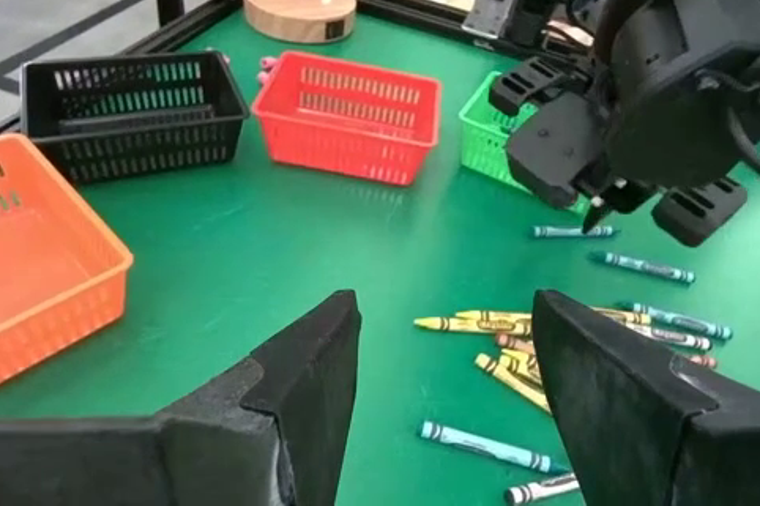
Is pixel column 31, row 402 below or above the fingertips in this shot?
Below.
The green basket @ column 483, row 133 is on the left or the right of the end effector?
Right.
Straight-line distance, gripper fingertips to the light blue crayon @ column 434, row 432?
21.4 cm.
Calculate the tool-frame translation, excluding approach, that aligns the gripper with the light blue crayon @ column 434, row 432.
Right by 1.1 cm, then down by 15.9 cm.
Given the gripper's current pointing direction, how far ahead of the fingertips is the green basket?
36.6 cm.
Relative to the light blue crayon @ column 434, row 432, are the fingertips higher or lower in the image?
Higher.
